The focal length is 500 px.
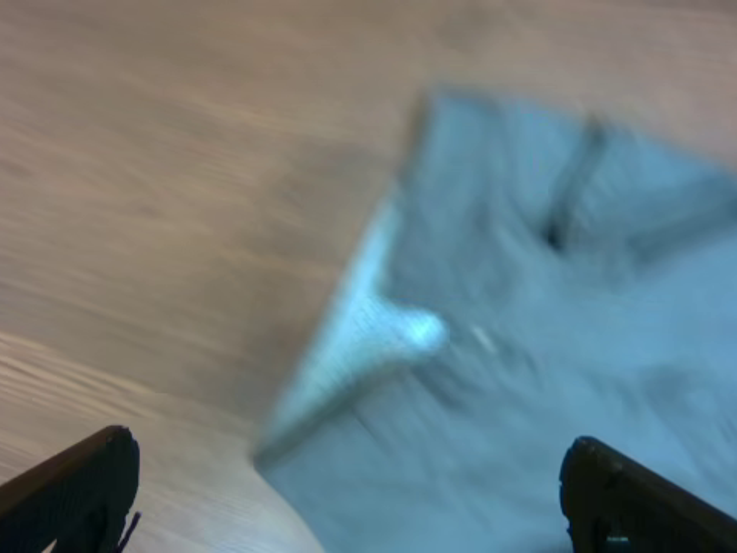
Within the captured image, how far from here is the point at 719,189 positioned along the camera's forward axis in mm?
350

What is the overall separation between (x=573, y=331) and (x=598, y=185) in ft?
0.338

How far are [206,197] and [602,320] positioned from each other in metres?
0.292

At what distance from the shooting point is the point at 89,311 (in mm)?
353

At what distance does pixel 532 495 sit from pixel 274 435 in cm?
18.4

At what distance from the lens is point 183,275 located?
1.159ft

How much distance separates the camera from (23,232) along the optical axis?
0.356 m

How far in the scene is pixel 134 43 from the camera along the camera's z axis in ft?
1.176

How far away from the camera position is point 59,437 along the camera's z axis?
351mm

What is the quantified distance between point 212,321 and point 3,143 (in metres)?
0.206

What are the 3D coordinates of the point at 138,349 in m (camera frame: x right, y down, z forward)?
(-0.165, 0.052, 0.352)

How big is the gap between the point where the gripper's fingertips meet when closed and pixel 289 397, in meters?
0.265

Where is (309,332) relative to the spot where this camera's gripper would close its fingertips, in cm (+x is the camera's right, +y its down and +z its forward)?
(-3.8, 0.5, 25.6)

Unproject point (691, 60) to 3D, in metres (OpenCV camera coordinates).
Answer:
(0.225, -0.151, 0.352)

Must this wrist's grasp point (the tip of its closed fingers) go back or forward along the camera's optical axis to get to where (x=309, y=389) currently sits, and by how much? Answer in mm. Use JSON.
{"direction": "forward", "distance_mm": 255}

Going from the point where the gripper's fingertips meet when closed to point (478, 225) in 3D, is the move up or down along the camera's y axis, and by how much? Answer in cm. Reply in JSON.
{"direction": "up", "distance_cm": 7.0}

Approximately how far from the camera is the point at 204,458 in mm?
350

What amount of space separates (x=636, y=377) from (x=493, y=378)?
0.098 meters

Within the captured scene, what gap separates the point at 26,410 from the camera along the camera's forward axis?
352 mm

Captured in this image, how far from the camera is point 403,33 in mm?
355

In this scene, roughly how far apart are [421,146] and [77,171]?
0.821 feet

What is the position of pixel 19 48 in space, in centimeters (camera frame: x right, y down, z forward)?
(-26.0, -17.0, 36.0)
